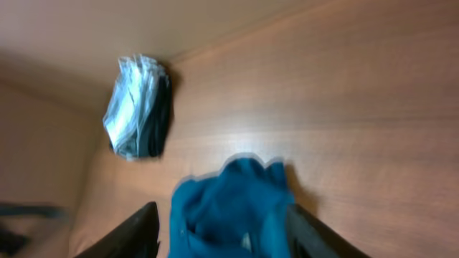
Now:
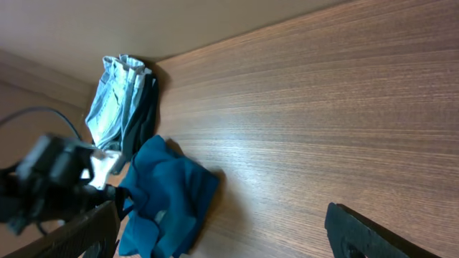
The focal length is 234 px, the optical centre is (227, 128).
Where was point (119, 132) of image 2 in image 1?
[135, 132]
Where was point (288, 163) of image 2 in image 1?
[302, 150]
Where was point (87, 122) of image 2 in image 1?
[105, 124]
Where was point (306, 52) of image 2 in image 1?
[317, 39]
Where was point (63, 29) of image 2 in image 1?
[82, 34]
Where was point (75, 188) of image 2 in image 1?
moved
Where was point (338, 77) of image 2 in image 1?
[351, 61]
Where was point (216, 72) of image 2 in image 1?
[228, 66]
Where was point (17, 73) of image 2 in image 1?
[41, 80]
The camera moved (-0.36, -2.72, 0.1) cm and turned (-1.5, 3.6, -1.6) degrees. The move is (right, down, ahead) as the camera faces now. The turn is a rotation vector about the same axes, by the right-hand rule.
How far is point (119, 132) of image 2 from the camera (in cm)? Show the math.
In image 1: (135, 132)
Lens distortion: small
Without the rotation = (135, 132) rotated by (1.5, -3.6, 1.6) degrees = (118, 123)
Parallax in y = 123 - 132 = -9 px, too small to triangulate
Depth by eye ≈ 63.1 cm
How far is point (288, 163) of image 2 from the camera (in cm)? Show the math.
In image 1: (302, 150)
Lens distortion: small
Without the rotation = (302, 150) rotated by (1.5, -3.6, 1.6) degrees = (285, 145)
Parallax in y = 145 - 163 = -18 px
Pixels from centre = 145 - 128 = 17 px
Depth = (focal length × move down - pixels from centre × move ahead) / parallax = (234 × (-2.72) - 17 × 0.1) / (-18) = (-636.48 - 1.7) / (-18) = -638.18 / (-18) = 35.5 cm
